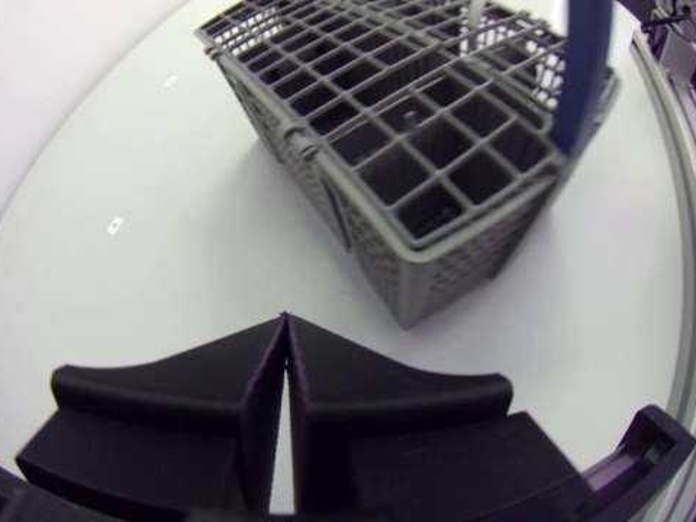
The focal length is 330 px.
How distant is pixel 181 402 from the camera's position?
3.6 centimetres

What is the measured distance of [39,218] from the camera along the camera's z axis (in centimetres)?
30.0

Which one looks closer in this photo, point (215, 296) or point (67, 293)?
point (215, 296)

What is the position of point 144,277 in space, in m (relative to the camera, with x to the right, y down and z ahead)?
(-0.167, 0.017, 0.235)

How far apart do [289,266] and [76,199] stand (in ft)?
1.012

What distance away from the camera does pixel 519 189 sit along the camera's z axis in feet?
0.366

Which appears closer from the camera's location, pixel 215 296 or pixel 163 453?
pixel 163 453

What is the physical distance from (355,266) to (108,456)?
18.8cm

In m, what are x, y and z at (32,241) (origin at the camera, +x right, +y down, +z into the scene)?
(-0.413, -0.017, 0.286)

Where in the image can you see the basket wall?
(424, 248)

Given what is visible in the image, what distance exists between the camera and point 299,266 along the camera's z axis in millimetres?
219

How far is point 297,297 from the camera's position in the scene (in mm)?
210

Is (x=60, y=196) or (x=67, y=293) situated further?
(x=60, y=196)

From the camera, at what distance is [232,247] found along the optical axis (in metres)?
0.233

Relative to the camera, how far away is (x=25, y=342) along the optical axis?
226 millimetres

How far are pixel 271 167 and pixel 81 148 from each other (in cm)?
33.9

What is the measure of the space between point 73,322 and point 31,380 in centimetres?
10.2

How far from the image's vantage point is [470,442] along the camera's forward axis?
0.131 feet
